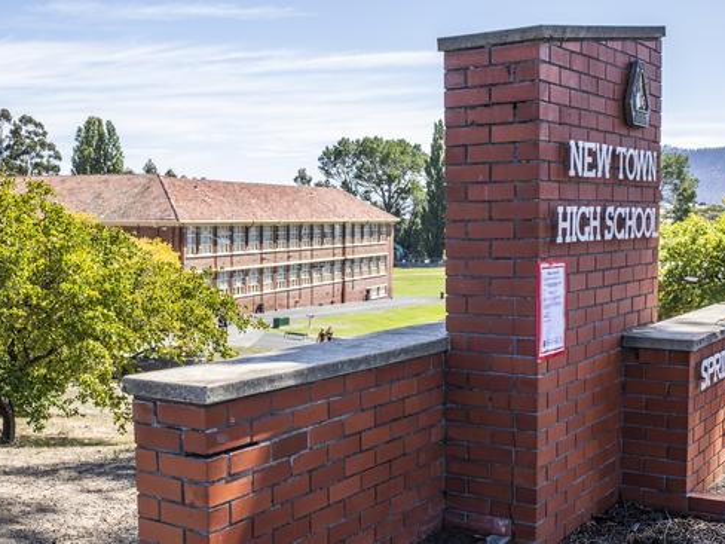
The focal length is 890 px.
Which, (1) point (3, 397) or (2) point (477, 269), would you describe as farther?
(1) point (3, 397)

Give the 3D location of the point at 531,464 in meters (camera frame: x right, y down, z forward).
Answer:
(0.85, 0.97, 4.52)

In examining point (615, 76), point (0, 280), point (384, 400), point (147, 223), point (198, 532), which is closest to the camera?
point (198, 532)

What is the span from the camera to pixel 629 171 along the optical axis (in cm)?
543

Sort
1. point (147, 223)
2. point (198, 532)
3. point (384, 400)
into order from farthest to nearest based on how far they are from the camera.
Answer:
1. point (147, 223)
2. point (384, 400)
3. point (198, 532)

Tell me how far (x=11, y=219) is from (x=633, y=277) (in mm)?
10075

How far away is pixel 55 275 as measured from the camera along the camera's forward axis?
12.8m

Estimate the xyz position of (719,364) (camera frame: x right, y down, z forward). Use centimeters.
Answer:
(236, 61, 596)

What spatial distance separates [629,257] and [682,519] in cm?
158

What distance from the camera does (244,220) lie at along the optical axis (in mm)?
52563

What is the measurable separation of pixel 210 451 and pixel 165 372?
0.51 m

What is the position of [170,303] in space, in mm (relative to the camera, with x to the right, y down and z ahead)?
(-3069, 510, 14016)

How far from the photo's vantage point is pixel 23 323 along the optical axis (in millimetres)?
12464

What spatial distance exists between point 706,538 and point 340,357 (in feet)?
8.31

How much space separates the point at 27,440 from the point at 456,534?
10656 millimetres

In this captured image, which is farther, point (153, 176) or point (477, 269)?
point (153, 176)

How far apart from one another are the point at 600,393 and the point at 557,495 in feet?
2.45

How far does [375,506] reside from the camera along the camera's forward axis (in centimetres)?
415

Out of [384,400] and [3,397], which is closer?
[384,400]

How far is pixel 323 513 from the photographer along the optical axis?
381 centimetres

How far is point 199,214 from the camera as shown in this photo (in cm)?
4916

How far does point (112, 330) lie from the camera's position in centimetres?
1252

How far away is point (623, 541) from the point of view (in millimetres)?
4920
